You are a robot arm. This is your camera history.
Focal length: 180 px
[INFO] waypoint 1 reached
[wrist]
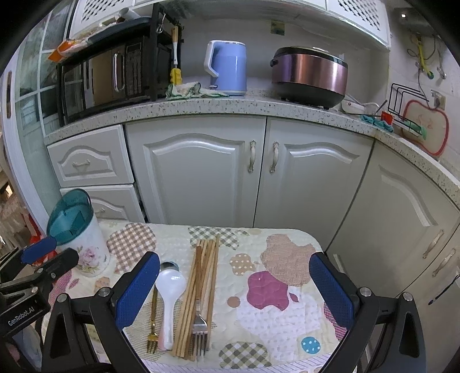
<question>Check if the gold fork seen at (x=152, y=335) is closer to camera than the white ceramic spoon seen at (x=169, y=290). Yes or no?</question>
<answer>Yes.</answer>
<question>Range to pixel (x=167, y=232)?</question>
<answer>37.4 cm.</answer>
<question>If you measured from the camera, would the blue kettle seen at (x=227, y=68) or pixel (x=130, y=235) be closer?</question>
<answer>Pixel (x=130, y=235).</answer>
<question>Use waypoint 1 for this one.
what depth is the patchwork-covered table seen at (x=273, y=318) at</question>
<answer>23.1 cm.</answer>
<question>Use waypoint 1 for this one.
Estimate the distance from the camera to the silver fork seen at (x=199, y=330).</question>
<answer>21.1 cm.</answer>
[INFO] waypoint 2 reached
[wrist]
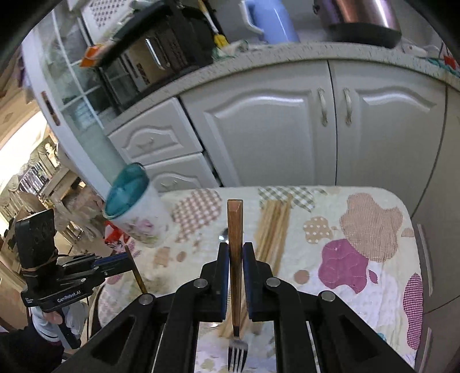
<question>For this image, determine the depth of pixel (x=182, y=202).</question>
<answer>40.9 cm.</answer>
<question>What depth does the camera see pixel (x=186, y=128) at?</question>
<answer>53.4 cm.</answer>
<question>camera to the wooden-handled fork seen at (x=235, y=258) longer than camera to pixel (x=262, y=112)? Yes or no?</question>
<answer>No.</answer>
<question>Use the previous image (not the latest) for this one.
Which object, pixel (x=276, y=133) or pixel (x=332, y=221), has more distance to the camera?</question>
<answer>Pixel (x=332, y=221).</answer>
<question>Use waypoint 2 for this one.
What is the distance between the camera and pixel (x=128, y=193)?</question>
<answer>34.2 cm.</answer>
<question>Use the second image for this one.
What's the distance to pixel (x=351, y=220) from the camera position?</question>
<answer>23.2 cm.</answer>
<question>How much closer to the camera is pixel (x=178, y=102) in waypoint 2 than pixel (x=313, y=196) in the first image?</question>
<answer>17.0 cm.</answer>
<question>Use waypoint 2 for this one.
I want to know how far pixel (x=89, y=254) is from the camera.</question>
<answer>18.7 cm.</answer>
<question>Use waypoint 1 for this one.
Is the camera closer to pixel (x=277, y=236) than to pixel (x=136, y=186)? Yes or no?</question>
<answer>Yes.</answer>
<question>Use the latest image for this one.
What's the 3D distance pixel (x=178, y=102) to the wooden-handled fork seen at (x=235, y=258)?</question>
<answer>53.0 cm.</answer>
